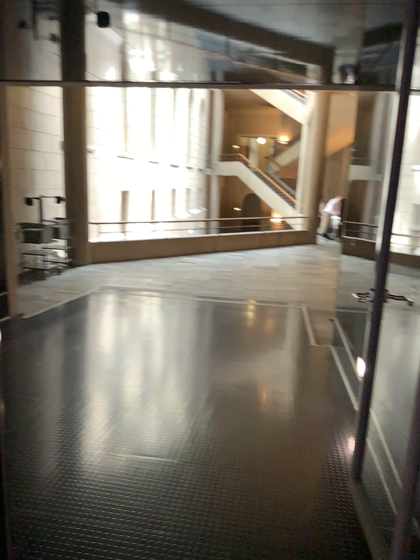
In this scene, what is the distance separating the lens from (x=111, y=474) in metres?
2.58

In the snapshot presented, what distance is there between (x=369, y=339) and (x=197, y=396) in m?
1.76

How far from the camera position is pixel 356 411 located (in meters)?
2.37

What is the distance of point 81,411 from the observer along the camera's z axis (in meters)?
3.36

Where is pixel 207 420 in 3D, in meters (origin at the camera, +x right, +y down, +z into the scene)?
(-0.02, 1.00, 3.29)

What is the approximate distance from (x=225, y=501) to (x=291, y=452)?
0.66 meters

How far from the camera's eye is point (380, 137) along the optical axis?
3539 millimetres

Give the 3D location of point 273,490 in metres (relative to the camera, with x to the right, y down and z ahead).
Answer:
(0.34, 1.14, 2.51)

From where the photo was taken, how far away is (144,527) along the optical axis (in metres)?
2.18

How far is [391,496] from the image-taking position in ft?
5.95

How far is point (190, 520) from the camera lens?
7.35 feet

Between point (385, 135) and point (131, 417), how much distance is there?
275 cm

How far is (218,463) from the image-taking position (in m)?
2.74

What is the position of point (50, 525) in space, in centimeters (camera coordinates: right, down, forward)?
(-74, 114, 215)

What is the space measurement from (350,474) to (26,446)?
190 centimetres

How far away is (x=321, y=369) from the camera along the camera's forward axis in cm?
427
